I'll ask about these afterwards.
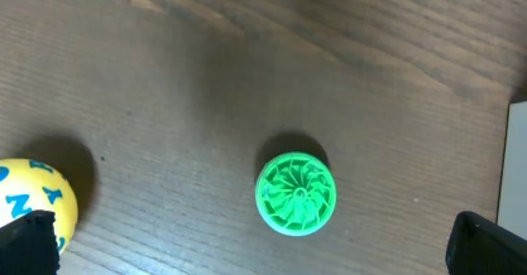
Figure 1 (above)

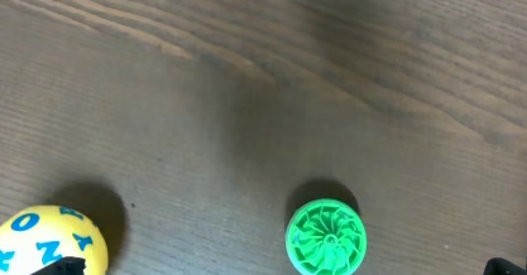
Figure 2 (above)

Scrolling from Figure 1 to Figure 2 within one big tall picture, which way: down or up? up
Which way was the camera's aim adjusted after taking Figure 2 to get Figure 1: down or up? down
